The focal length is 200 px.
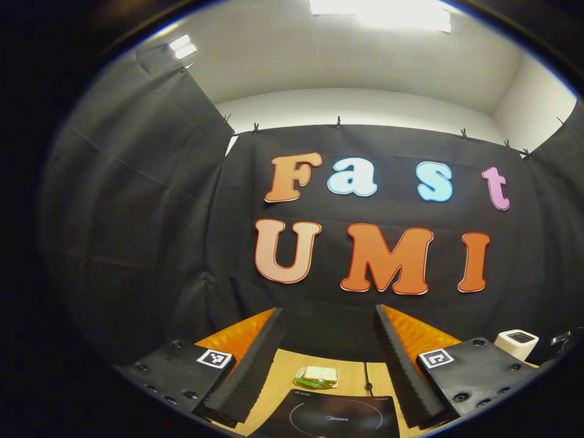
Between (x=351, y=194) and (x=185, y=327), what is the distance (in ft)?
3.190

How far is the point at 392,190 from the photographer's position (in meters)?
0.681

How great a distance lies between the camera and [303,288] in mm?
697

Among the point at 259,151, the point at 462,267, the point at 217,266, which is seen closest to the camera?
the point at 462,267

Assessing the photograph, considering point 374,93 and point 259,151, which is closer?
point 259,151

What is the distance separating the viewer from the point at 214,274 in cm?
80.9

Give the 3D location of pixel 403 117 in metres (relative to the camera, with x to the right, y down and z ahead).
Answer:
(1.112, -1.237, 1.505)

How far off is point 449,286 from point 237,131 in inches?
61.90

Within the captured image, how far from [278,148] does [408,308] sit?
1.034m

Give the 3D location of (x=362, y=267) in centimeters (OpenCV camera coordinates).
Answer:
(25.0, 19.9, 63.6)

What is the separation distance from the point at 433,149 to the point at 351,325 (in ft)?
3.137

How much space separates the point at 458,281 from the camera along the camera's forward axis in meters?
0.475

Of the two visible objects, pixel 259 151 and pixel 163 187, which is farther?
pixel 259 151

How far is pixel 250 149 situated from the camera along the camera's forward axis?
1033 millimetres

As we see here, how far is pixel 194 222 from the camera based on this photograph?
0.815 meters

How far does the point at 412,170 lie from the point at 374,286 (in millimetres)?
566

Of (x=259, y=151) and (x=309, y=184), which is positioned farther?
(x=259, y=151)

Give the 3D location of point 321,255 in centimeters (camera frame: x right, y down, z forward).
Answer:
(10.8, 15.5, 70.5)

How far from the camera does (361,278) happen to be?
2.053 feet

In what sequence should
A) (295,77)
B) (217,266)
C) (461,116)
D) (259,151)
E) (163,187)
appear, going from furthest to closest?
(295,77), (461,116), (259,151), (217,266), (163,187)

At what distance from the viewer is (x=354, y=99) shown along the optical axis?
1.759 meters

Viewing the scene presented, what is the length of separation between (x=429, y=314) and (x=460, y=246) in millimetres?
318

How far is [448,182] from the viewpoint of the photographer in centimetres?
59.8
